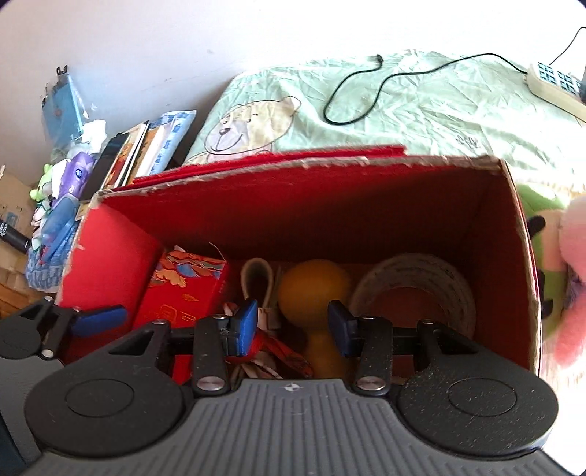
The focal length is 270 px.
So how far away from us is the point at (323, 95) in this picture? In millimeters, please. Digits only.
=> 371
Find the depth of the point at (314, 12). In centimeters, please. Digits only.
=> 35.7
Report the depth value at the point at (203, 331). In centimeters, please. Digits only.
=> 8.1
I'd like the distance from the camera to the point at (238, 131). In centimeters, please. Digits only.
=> 38.5
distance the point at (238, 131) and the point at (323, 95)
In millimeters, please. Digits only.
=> 139
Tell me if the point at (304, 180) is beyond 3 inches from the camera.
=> yep
